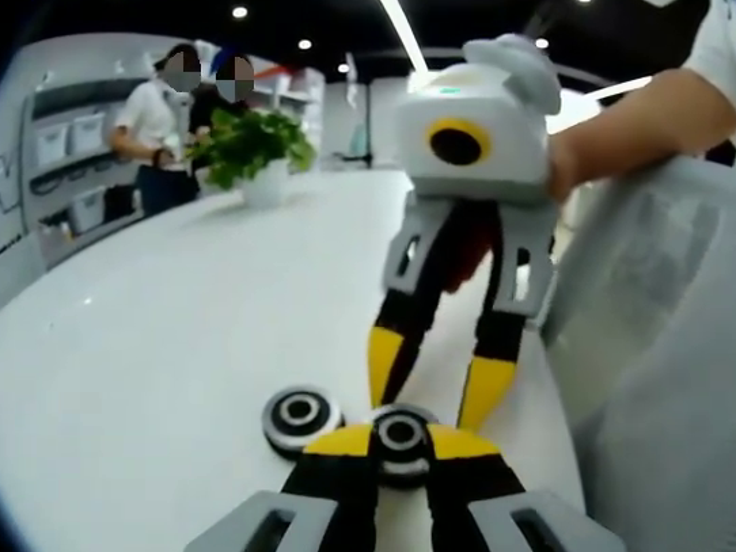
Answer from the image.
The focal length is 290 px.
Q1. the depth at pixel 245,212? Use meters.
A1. The depth of pixel 245,212 is 0.716m.

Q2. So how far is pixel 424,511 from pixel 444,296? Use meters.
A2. The distance of pixel 424,511 from pixel 444,296 is about 0.204m.

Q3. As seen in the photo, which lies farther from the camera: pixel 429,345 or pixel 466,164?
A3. In terms of distance to the camera, between pixel 429,345 and pixel 466,164 the larger belongs to pixel 429,345.

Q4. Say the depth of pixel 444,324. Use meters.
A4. Pixel 444,324 is at a depth of 0.229m.

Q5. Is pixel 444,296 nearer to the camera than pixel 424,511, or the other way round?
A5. Of pixel 424,511 and pixel 444,296, the one in front from the camera's view is pixel 424,511.

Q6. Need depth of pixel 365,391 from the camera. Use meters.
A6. Along the camera's viewing axis, pixel 365,391 is 0.167m out.

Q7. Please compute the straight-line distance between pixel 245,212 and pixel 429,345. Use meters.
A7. The distance separating pixel 245,212 and pixel 429,345 is roughly 0.673m.

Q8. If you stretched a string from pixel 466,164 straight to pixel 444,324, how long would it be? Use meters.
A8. The 3D distance between pixel 466,164 and pixel 444,324 comes to 0.145m.

